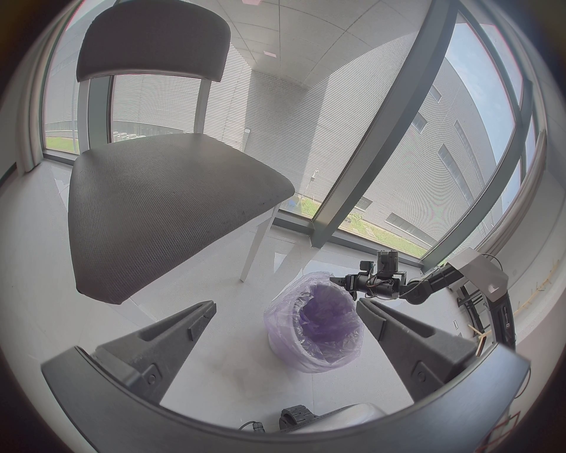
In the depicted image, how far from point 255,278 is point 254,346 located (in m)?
0.26

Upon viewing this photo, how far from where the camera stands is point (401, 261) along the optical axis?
114.4cm

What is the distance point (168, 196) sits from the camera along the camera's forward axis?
0.16m

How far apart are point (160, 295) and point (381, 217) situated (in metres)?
1.25

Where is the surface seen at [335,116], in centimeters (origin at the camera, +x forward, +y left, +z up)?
(56.1, -23.3, 48.7)

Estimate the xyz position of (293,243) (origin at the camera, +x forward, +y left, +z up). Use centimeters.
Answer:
(83.6, -6.2, -8.9)

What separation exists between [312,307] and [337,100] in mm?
801

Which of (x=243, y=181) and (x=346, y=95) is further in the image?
(x=346, y=95)

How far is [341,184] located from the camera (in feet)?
2.36

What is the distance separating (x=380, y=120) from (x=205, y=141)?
27.33 inches

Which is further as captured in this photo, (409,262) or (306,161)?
(409,262)

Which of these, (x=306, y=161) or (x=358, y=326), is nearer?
(x=358, y=326)

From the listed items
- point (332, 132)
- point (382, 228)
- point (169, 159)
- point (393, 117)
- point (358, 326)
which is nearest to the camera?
point (169, 159)

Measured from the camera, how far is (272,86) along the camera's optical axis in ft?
1.60

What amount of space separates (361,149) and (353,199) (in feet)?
0.79

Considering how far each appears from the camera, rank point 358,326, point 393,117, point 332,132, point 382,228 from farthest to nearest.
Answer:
point 382,228
point 332,132
point 393,117
point 358,326

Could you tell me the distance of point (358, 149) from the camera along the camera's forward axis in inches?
25.19

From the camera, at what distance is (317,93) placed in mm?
501

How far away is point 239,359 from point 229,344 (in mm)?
55

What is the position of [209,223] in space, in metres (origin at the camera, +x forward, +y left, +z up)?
(0.170, 0.086, 0.004)

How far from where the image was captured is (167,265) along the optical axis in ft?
0.41

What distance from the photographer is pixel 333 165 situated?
71.4cm

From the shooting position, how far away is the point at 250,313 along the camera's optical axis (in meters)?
0.50
